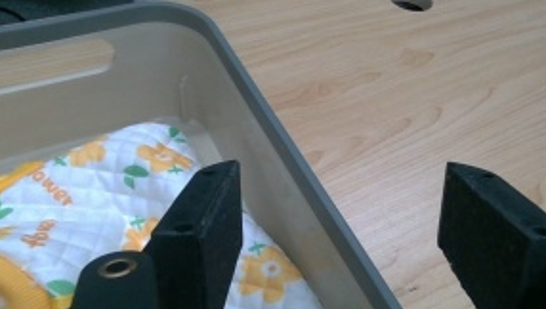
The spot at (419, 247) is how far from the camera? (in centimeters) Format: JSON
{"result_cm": 25.5}
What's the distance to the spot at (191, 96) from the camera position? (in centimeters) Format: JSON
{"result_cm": 29.1}
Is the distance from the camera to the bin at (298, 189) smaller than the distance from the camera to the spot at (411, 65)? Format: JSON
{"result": true}
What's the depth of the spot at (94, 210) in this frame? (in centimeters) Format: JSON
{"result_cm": 22.2}
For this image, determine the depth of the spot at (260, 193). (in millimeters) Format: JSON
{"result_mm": 234}
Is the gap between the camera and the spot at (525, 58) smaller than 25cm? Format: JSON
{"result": false}
